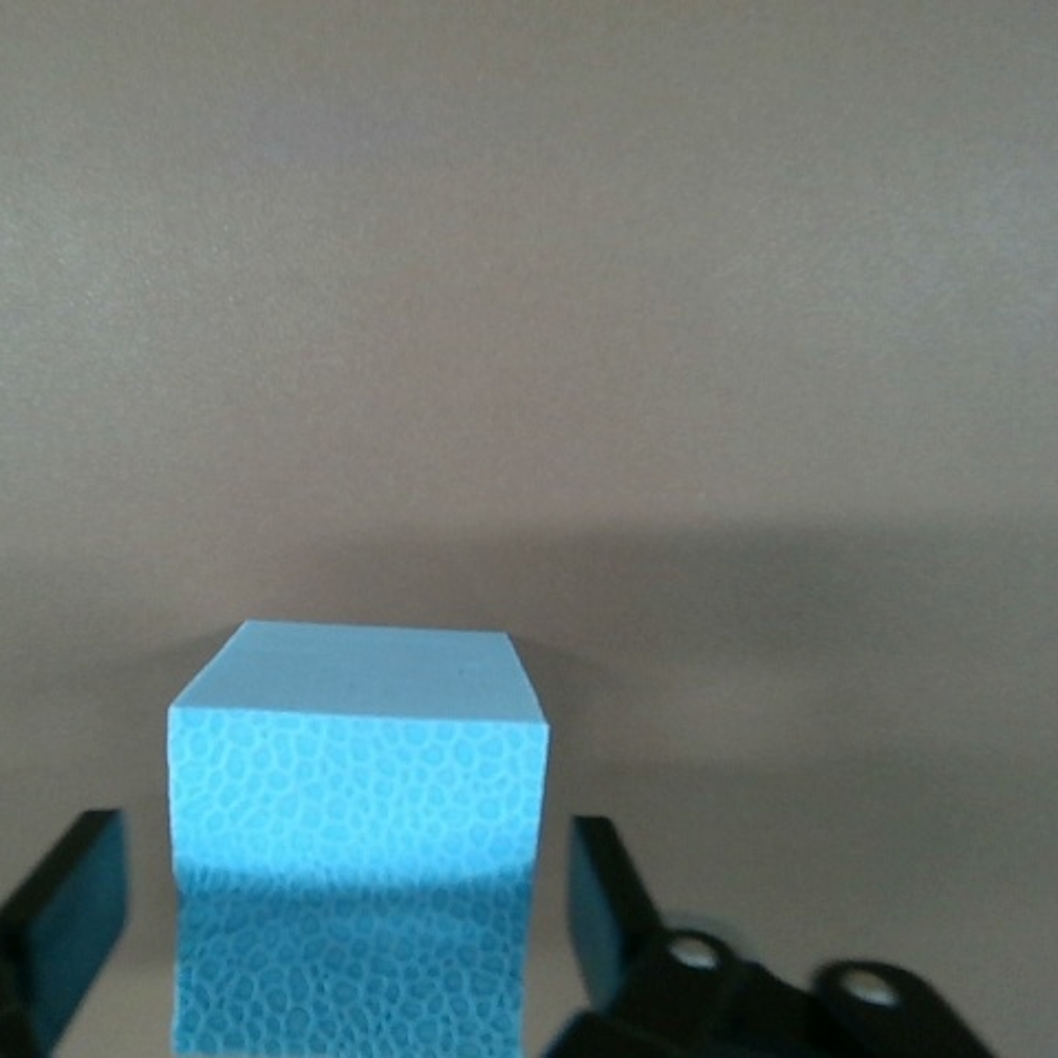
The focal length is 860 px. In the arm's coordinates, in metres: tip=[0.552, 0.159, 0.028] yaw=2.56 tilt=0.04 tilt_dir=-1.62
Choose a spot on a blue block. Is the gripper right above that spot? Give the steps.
Blue block: at (360, 772)
Going straight down, the gripper lands at: (354, 842)
Error right in the image ≈ 0.003 m
Error up in the image ≈ 0.026 m
Image right, in the arm's axes = (cos(yaw), sin(yaw)) = (cos(2.56), sin(2.56)) = (-0.836, 0.549)
Image up, in the arm's axes = (-sin(yaw), cos(yaw)) = (-0.549, -0.836)
Move = error right × image right + error up × image up = 0.003 × (-0.836, 0.549) + 0.026 × (-0.549, -0.836) = (-0.017, -0.020) m
New position = tip + move = (0.552, 0.159) + (-0.017, -0.020) = (0.535, 0.139) m
Length of the move = √((-0.017)² + (-0.020)²) = 0.026 m
Lined up (within 0.02 m)? 0.026 ≥ 0.02, so no
